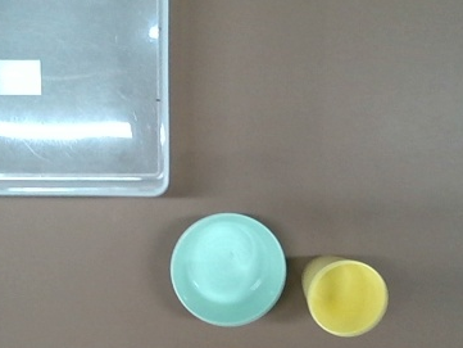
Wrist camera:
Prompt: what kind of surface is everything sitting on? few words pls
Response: plain brown flat surface

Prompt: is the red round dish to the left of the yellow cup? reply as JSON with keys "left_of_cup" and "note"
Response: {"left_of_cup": true, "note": "the round dish is mint green, not red"}

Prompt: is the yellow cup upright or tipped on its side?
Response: The yellow cup is upright, with its open top facing the camera.

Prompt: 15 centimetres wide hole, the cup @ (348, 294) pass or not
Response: yep

